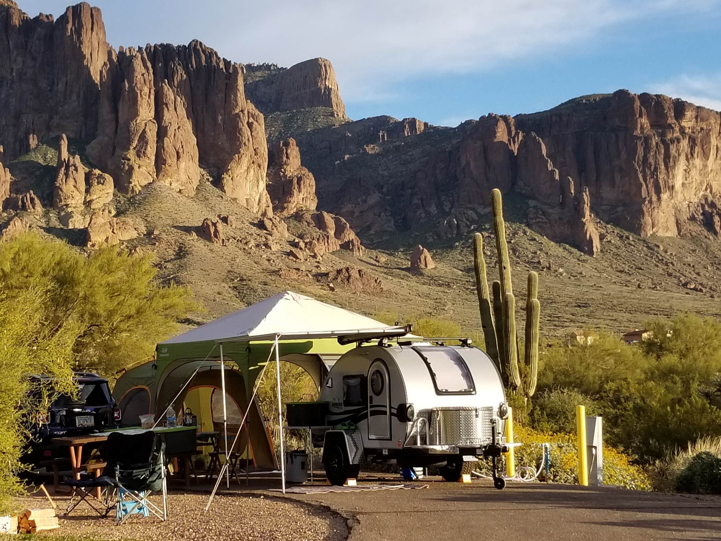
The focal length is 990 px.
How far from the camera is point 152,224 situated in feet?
258

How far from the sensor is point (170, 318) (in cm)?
3143

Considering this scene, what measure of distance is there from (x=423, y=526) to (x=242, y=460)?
6.62 meters

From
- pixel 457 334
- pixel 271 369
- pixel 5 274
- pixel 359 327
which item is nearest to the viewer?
pixel 359 327

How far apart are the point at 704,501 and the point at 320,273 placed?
66851mm

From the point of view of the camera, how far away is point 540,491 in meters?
12.1

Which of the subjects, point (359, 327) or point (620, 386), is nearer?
point (359, 327)

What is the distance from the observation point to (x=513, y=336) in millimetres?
17184

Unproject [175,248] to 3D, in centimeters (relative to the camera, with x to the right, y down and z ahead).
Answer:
(-1319, -154, 7040)

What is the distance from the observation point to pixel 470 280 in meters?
77.9

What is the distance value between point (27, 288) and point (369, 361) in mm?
14277

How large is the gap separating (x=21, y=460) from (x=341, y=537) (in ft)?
20.0

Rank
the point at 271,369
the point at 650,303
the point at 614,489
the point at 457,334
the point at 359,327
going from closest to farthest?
the point at 614,489 < the point at 359,327 < the point at 271,369 < the point at 457,334 < the point at 650,303

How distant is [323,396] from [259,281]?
51.3m

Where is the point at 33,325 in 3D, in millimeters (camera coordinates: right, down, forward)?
(-4170, 705, 12511)

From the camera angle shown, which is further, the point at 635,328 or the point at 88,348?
the point at 635,328

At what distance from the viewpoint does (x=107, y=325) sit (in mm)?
27584

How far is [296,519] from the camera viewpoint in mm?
10322

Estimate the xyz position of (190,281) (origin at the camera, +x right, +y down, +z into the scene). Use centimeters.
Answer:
(-1034, 69, 5984)

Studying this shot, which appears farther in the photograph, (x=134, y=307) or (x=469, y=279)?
(x=469, y=279)

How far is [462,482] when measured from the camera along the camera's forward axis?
13701 millimetres

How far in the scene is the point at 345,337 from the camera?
1407 cm

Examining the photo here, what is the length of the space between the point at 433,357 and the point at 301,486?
2.61 m
